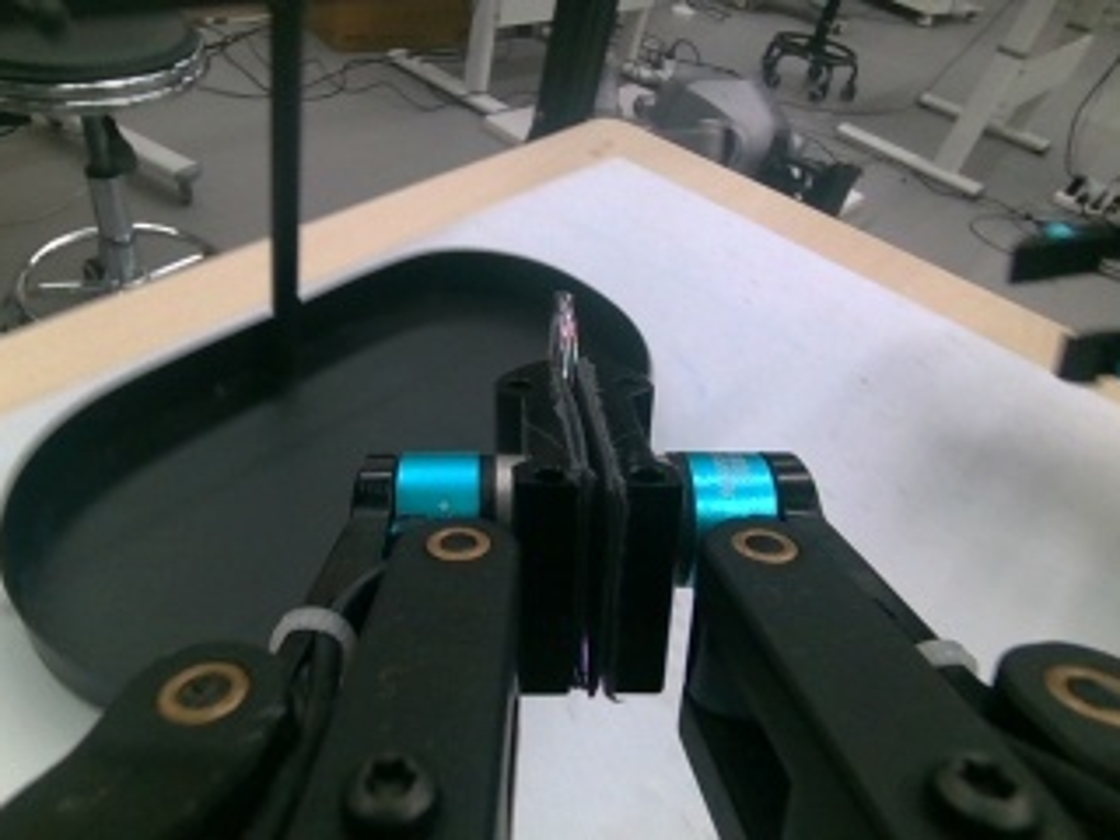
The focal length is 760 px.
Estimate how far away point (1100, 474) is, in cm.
41.3
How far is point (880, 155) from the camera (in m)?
2.513
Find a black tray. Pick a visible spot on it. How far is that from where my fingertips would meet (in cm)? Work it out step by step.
Where the fingertips would meet: at (565, 470), depth ≈ 11.4 cm
Black tray: at (173, 516), depth ≈ 29.6 cm
Forward = object depth - fingertip depth = 29.6 - 11.4 = 18.2 cm
Right of the fingertips ≈ -13.8 cm
Down from the fingertips ≈ 3.0 cm
Total distance = √(forward² + right² + down²) = √(18.2² + (-13.8)² + 3.0²) = 23.0 cm
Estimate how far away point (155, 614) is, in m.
0.265
